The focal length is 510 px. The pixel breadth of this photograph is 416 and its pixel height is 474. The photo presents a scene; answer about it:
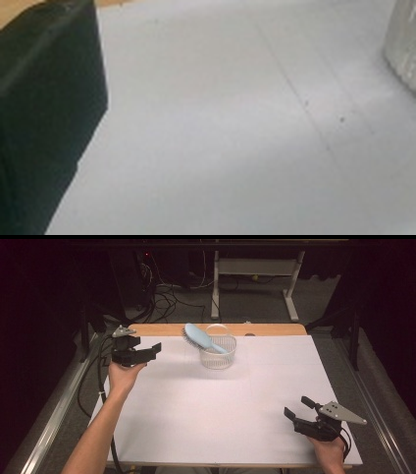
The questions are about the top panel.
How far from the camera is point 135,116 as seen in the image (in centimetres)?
29.7

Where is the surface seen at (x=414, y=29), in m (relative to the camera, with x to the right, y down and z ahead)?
(0.117, -0.049, 0.273)

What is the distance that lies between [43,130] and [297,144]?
0.219m

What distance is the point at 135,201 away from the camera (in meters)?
0.269

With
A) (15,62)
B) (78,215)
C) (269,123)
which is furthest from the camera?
(269,123)

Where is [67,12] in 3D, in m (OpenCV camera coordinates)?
(-0.025, -0.019, 0.093)

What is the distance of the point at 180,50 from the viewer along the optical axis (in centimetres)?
32.4

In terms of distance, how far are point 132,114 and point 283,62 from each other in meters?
0.099

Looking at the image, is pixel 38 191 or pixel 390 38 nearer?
pixel 38 191

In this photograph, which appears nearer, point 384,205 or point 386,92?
point 384,205

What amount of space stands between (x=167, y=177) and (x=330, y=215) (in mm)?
87

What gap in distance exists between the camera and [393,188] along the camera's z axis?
0.273 meters

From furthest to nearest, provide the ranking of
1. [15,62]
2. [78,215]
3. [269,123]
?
[269,123], [78,215], [15,62]

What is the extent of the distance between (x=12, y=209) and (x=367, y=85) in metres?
0.269

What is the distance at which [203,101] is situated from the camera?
30.3 cm

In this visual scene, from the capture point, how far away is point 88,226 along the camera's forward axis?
0.860 ft

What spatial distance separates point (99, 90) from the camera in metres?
0.106

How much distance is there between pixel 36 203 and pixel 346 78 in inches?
10.30

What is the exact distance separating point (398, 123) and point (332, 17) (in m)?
0.092

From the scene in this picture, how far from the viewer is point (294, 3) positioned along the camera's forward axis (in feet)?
1.149

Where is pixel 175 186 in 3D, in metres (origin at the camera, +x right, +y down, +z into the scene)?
(-0.016, 0.035, 0.273)

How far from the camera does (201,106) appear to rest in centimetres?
30.1

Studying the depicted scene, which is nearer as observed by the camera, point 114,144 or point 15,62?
point 15,62
